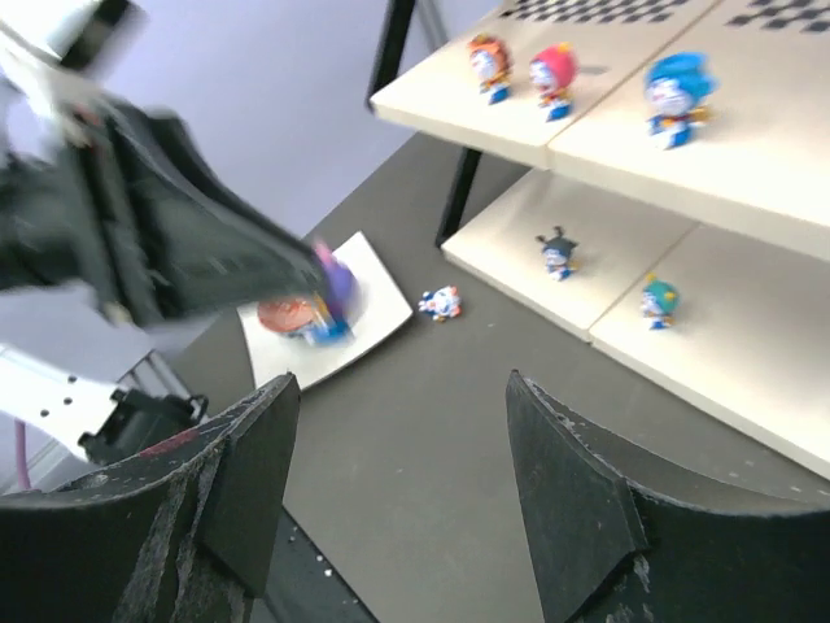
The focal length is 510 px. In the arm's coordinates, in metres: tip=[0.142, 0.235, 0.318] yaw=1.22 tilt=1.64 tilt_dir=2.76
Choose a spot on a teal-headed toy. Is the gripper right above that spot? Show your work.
Teal-headed toy: pixel (658, 304)
Where the gripper would land: below the image
Gap right in the image ≈ 0.131 m
Gap up in the image ≈ 0.215 m
Image right, in the arm's axes = (cos(yaw), sin(yaw)) = (cos(1.22), sin(1.22)) = (0.344, 0.939)
Image up, in the arm's axes = (-sin(yaw), cos(yaw)) = (-0.939, 0.344)
Move = gap right × image right + gap up × image up = 0.131 × (0.344, 0.939) + 0.215 × (-0.939, 0.344) = (-0.157, 0.197) m
Goal = tip + move = (0.142, 0.235) + (-0.157, 0.197) = (-0.015, 0.432) m
Length of the move = √((-0.157)² + 0.197²) = 0.252 m
Lined up (within 0.02 m)? 0.252 ≥ 0.02, so no
